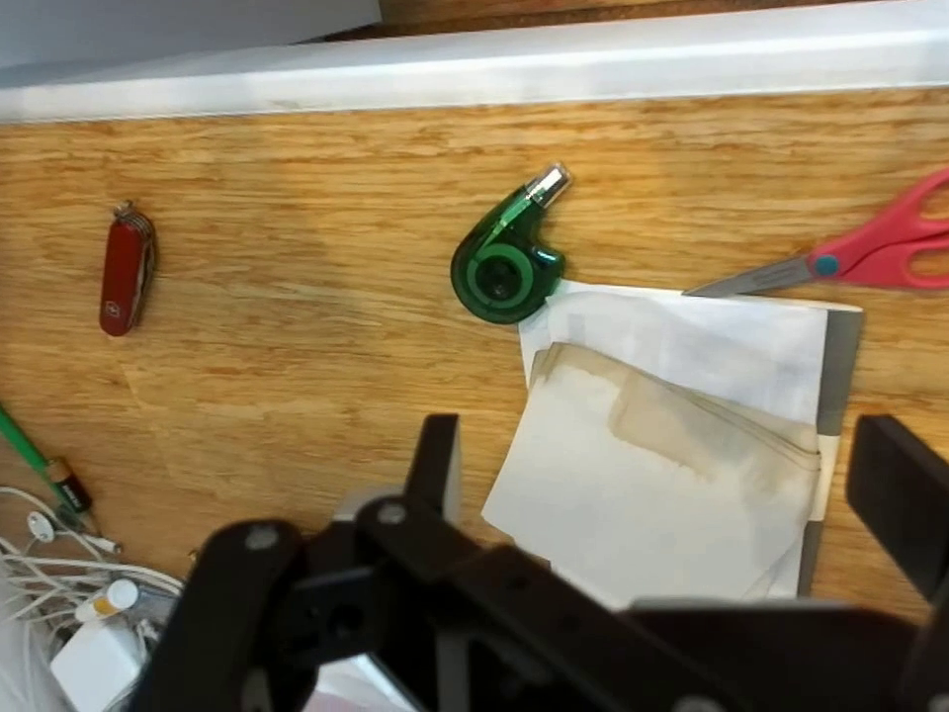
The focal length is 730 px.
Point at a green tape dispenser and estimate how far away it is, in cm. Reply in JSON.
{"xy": [502, 273], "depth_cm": 34.4}
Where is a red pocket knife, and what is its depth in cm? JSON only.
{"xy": [126, 273], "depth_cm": 42.7}
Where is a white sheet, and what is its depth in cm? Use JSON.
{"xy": [695, 340], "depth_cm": 34.4}
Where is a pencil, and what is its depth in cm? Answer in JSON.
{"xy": [7, 425], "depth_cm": 56.1}
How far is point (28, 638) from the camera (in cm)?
67.9
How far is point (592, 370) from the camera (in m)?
0.371
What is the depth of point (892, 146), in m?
0.285
